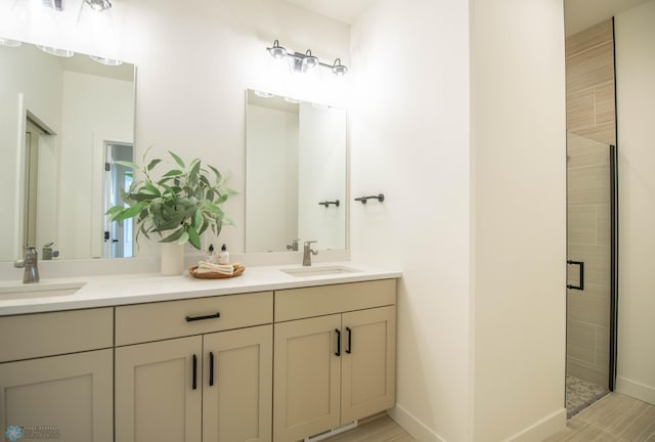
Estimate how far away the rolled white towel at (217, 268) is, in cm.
152.6
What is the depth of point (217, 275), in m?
1.502
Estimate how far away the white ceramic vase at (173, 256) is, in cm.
161.1
